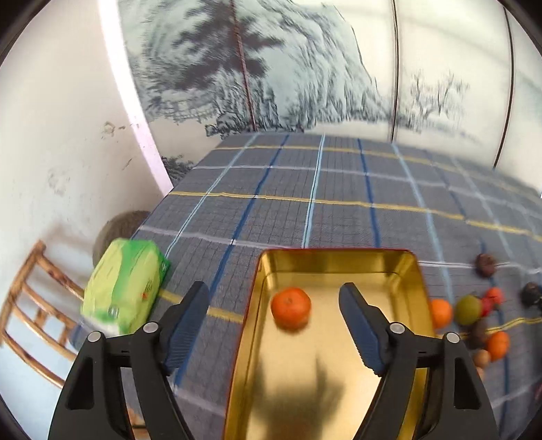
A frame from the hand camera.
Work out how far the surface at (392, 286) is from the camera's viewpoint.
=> About 0.22 meters from the camera.
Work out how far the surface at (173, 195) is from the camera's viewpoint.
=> About 0.43 meters from the camera.
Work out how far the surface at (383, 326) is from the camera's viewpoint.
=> About 0.07 meters from the camera.
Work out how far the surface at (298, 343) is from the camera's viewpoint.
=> About 0.19 meters from the camera.
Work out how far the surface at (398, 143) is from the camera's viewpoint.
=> About 0.52 meters from the camera.
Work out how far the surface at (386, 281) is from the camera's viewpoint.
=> About 0.23 meters from the camera.
